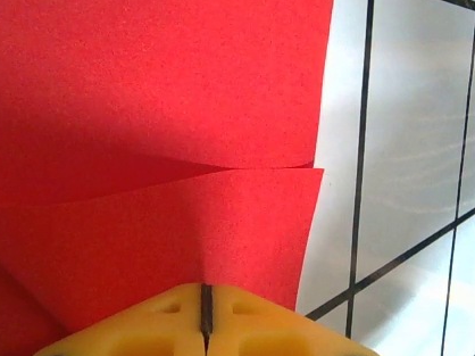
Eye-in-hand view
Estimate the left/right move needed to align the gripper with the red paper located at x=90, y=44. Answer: 1.9 cm to the left
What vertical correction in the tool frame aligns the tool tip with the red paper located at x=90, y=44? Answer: 5.4 cm up
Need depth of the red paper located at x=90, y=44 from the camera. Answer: 7.2 cm
